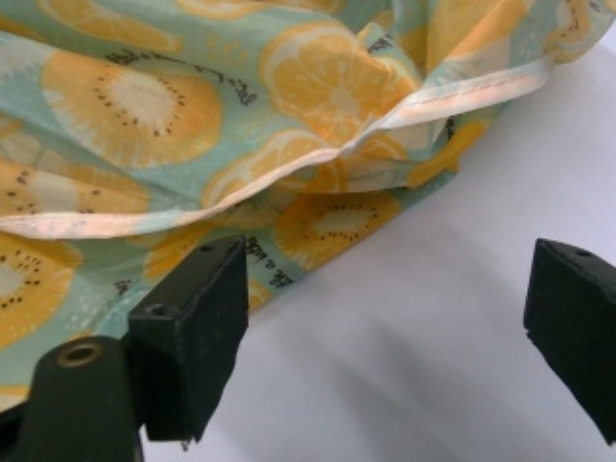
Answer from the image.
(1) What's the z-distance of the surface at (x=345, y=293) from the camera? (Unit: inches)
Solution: Roughly 5.6 in
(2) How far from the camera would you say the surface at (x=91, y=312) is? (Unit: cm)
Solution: Roughly 12.3 cm
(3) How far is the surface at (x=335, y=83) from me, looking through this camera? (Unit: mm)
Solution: Roughly 118 mm
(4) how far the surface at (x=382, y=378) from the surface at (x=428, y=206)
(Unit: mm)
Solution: Roughly 65 mm
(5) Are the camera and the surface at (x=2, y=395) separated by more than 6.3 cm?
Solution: Yes
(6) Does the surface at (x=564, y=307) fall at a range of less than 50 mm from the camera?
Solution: No
